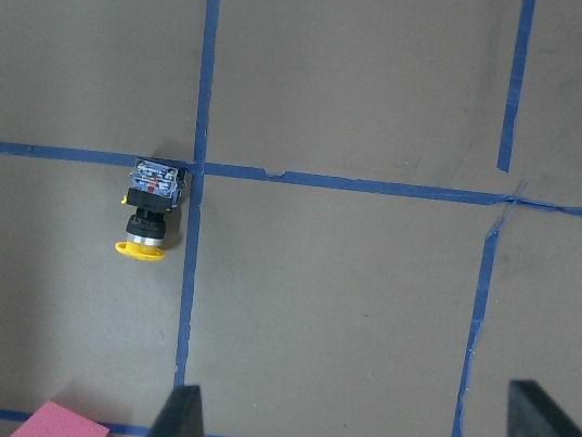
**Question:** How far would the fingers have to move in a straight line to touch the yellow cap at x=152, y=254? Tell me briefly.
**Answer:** About 10.7 inches straight-line.

